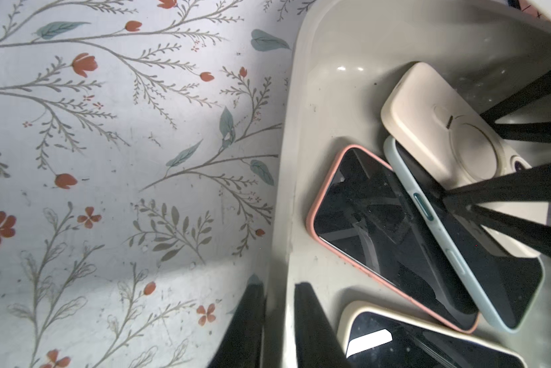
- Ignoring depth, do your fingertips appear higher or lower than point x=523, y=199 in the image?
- lower
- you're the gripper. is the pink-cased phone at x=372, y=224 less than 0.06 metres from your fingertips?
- no
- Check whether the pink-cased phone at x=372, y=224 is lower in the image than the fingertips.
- no
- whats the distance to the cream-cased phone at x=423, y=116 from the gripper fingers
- roughly 5.8 inches
